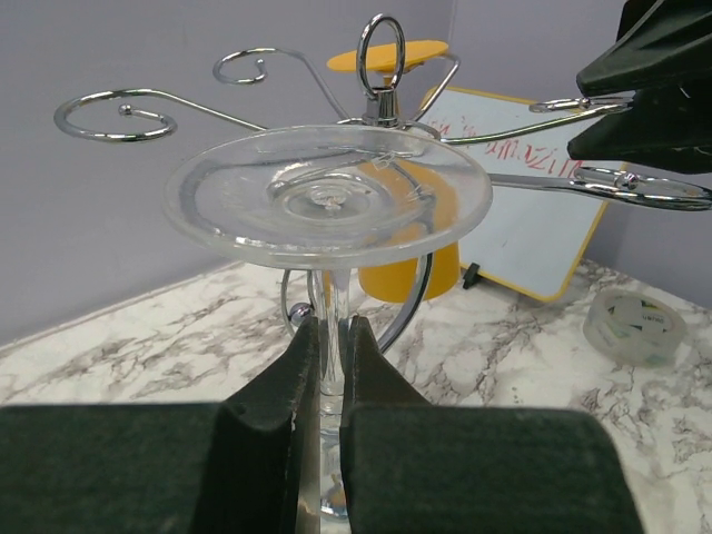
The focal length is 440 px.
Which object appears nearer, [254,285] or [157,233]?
[157,233]

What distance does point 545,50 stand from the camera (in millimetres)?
733

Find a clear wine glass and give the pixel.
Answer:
(325, 195)

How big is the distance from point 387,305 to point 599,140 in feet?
1.345

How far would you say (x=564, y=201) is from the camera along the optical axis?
2.025 feet

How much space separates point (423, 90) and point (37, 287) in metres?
0.721

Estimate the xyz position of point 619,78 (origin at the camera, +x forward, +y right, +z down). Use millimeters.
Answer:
(204, 123, -92)

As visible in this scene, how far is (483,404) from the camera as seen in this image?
1.570 feet

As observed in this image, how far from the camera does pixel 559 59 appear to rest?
2.372 ft

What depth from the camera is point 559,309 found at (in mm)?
632

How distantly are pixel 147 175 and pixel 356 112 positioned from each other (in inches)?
14.51

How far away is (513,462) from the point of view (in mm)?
31

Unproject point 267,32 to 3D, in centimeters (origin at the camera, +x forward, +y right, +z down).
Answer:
(58.5, -12.5, -32.4)

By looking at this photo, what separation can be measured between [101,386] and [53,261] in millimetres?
172

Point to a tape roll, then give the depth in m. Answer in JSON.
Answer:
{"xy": [634, 325], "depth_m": 0.536}

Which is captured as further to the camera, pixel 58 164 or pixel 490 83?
pixel 490 83

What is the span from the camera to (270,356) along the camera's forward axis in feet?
1.723

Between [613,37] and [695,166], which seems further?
[613,37]

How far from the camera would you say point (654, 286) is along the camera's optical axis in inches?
28.75
